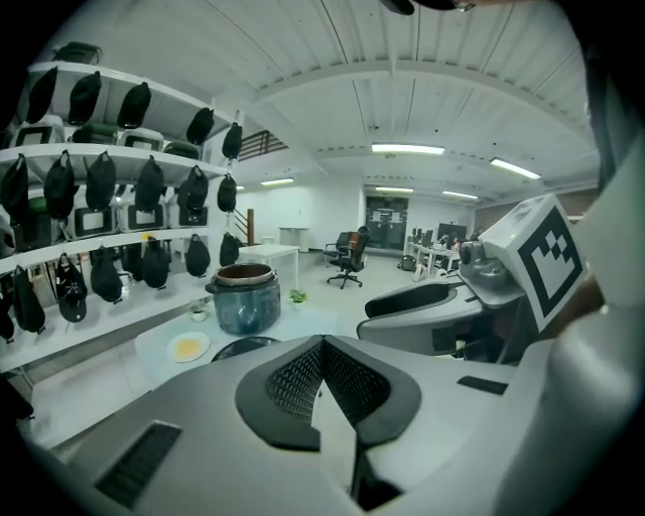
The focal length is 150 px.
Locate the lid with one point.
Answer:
[243, 345]

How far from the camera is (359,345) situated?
8.6cm

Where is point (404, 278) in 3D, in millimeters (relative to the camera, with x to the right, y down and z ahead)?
(1977, 427, 3304)

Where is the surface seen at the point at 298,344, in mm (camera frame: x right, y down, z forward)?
(-14, 53, 89)

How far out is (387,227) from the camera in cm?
498.8

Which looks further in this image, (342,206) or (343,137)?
(342,206)

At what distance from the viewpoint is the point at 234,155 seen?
0.88m

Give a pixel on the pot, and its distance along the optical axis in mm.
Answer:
[243, 299], 450 mm

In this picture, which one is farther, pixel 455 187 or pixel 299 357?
pixel 455 187

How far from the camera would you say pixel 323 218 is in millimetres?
4356

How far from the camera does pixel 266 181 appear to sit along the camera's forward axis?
14.833ft

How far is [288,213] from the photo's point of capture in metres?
4.59

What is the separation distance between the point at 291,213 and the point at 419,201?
170.51 inches

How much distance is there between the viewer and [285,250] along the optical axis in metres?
1.90

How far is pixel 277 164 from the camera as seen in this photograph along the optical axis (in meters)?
3.91

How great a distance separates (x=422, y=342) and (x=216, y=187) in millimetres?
1460

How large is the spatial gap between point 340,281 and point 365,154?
2777 mm

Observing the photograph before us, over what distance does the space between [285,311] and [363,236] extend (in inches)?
85.43

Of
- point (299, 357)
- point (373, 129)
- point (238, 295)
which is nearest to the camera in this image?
point (299, 357)
